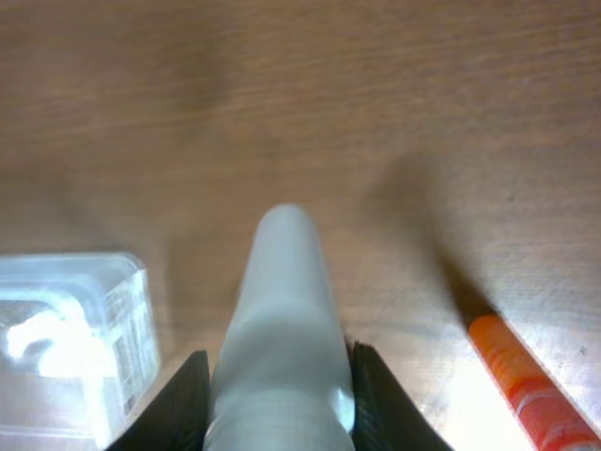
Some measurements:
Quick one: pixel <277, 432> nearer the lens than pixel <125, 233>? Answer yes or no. yes
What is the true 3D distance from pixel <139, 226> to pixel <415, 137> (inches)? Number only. 8.3
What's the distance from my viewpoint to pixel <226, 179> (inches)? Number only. 11.5
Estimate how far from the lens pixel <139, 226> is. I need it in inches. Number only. 12.1
